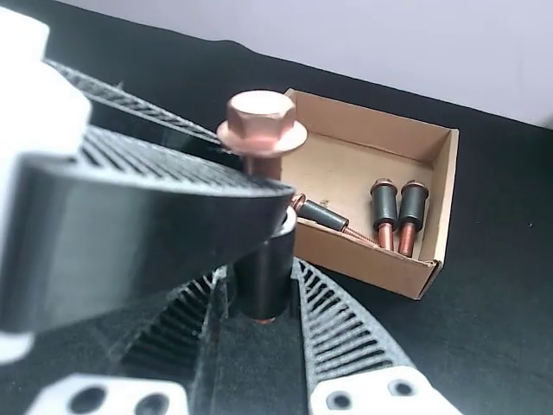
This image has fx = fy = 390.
Input: From the camera, how far is point <317, 399>?
Output: 75 mm.
Input: Depth to the black sleeve located at <261, 275>, please.
Output: 120 mm.
Input: What distance separates point <383, 340> from the camera?
Output: 92 mm.
Input: Camera-to-point <221, 35> range?
Output: 511 mm.
Input: Estimate depth: point <134, 368>.
Output: 82 mm.
Input: How long would a straight line from point <317, 399> to the black sleeve located at <261, 275> be?
Output: 49 mm.
